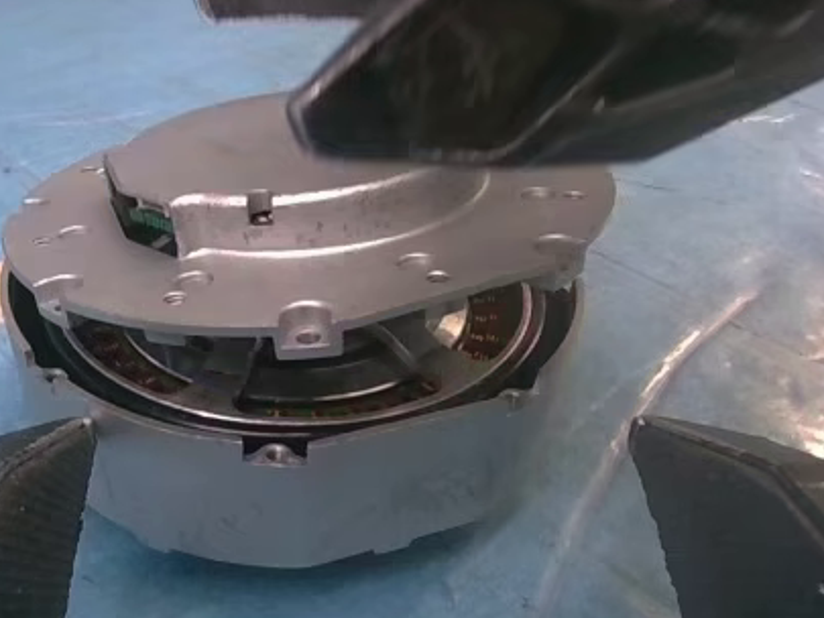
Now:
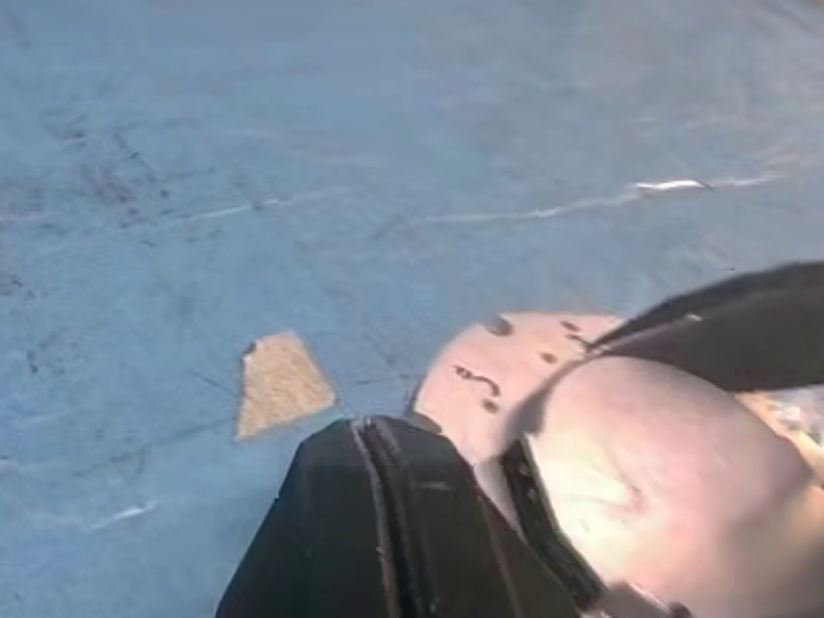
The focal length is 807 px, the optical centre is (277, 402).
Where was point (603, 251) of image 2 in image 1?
hidden
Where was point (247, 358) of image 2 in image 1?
out of view
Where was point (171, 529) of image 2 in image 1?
out of view
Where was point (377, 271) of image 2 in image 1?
hidden
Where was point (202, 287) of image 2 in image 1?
out of view
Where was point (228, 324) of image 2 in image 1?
out of view
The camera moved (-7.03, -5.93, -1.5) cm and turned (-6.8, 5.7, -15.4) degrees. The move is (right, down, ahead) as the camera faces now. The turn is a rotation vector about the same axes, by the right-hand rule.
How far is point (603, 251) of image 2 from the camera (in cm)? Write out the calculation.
Same point in image 1: hidden, so can't triangulate
Estimated depth ~ 26.5 cm
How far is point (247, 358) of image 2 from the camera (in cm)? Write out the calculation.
Same point in image 1: out of view, so can't triangulate
Estimated depth ~ 18.9 cm
